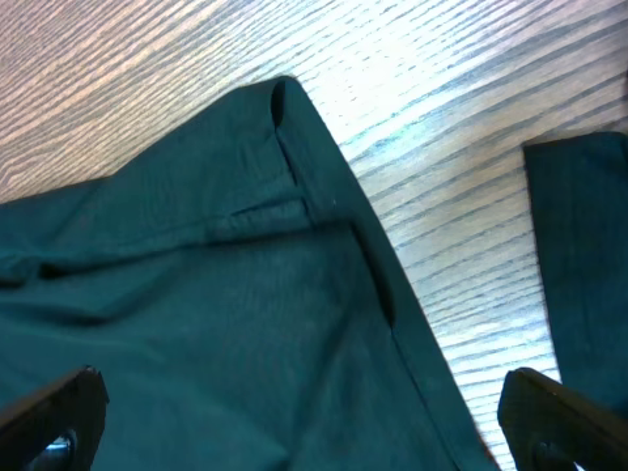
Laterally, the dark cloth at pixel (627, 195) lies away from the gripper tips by 14.4 centimetres to the right.
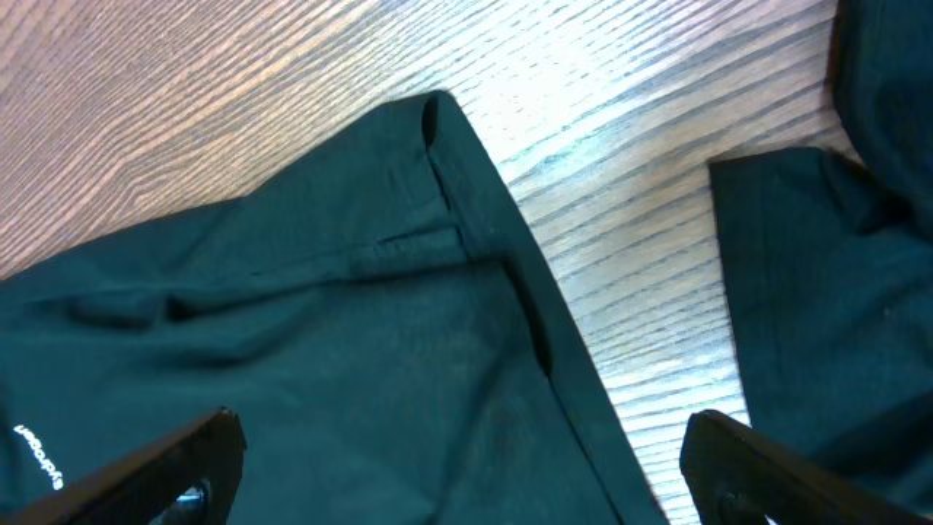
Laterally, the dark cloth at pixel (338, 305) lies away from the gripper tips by 6.9 centimetres to the left.
